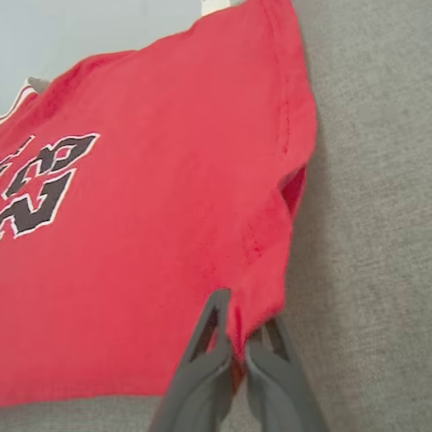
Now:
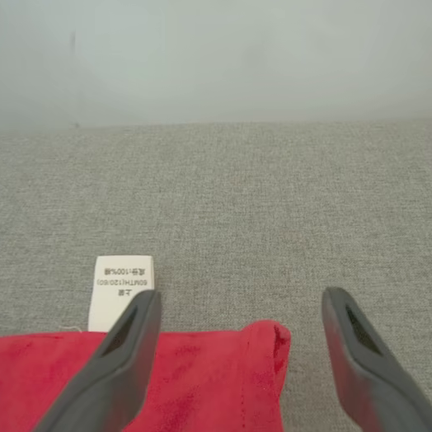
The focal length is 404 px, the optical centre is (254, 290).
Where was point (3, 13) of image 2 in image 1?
[92, 12]
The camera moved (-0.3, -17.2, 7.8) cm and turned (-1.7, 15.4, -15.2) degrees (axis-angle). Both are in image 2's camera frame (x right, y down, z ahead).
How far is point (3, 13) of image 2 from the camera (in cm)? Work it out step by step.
Same point in image 1: (92, 12)
Lens distortion: too large to triangulate
Estimated depth ≈ 34.5 cm
